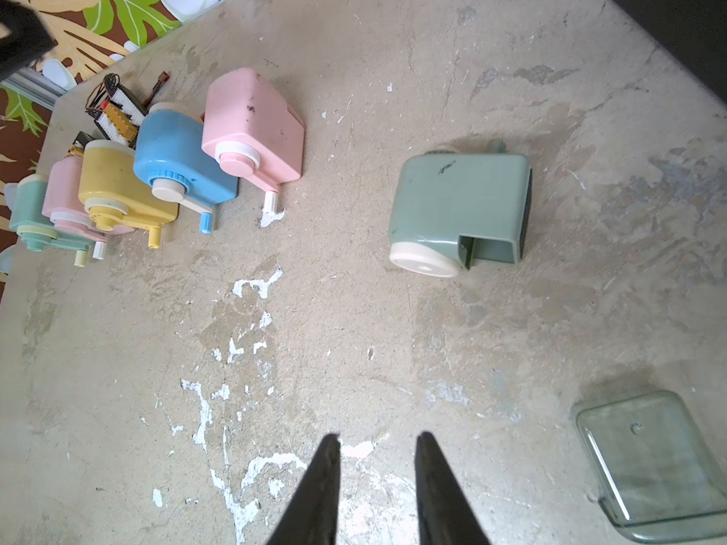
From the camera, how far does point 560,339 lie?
0.199 meters

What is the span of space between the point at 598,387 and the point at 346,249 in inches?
7.79

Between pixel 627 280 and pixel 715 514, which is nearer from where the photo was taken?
pixel 715 514

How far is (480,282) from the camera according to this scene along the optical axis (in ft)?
0.746

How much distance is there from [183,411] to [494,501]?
28.8cm

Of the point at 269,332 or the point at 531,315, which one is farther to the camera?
the point at 269,332

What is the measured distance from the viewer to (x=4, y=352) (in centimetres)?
51.1

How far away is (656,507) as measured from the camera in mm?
146

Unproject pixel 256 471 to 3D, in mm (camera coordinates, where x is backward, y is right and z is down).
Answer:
(-275, -89, 156)

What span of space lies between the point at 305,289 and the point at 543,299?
190 mm

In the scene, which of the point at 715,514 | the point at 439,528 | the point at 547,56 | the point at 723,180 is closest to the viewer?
the point at 439,528

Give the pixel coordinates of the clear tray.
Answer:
[661, 465]

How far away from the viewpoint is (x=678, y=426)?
0.492ft

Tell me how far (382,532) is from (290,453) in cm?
8.8

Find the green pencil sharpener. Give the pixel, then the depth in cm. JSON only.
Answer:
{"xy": [461, 215], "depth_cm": 18.4}

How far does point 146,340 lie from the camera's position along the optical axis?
371 millimetres

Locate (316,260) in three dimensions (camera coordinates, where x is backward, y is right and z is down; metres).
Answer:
(-0.293, -0.042, -0.010)

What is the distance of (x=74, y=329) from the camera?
0.439 meters

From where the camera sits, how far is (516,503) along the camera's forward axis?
0.632 ft
